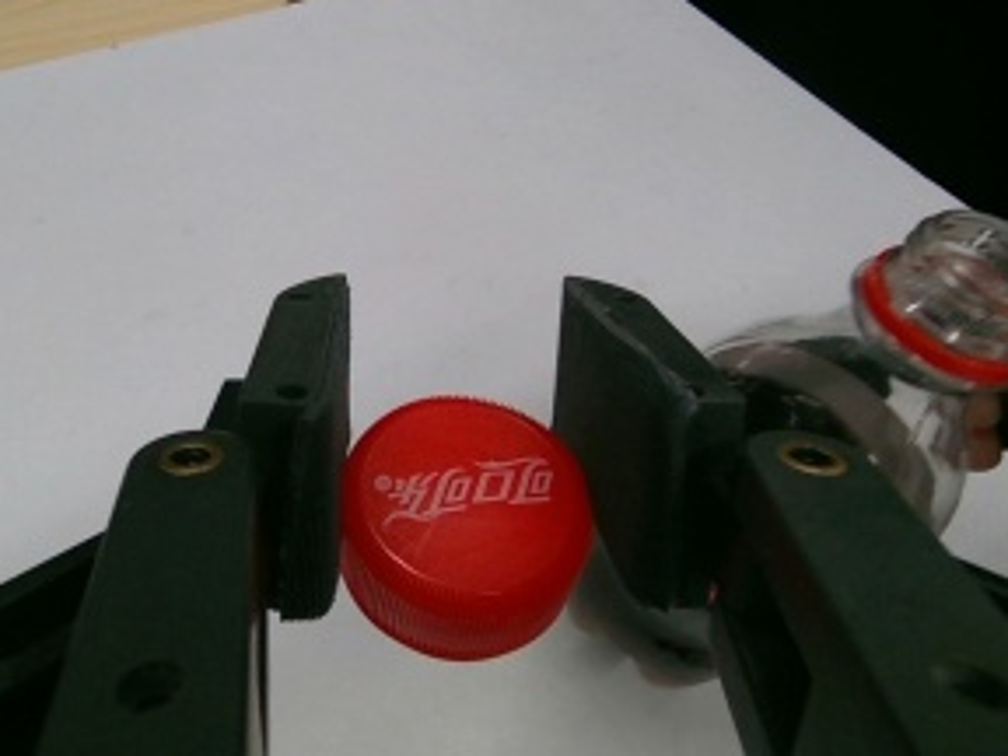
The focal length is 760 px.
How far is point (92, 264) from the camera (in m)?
0.327
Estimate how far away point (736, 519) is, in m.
0.076
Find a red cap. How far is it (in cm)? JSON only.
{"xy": [467, 519], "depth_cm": 9.0}
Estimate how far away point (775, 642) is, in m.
0.071
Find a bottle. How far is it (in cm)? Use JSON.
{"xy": [873, 372], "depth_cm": 17.1}
